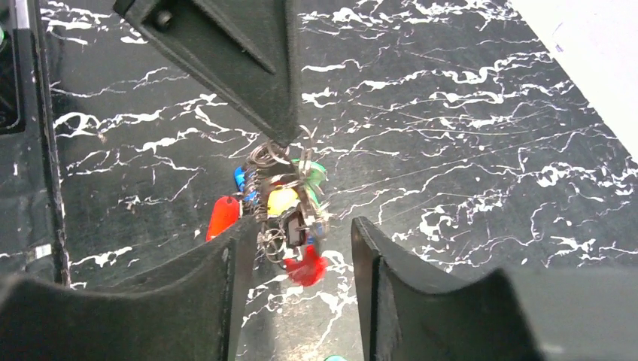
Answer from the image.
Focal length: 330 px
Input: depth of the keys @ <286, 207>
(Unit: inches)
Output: The camera is 6.4 inches from the keys @ <286, 207>.
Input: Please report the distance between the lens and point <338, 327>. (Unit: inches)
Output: About 11.0 inches from the camera.
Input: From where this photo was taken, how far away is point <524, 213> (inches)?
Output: I'd say 15.0 inches.
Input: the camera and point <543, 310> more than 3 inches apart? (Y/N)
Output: N
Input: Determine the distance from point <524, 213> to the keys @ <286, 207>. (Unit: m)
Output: ~0.338 meters
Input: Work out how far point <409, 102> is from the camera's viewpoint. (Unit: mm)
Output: 413 millimeters, roughly.
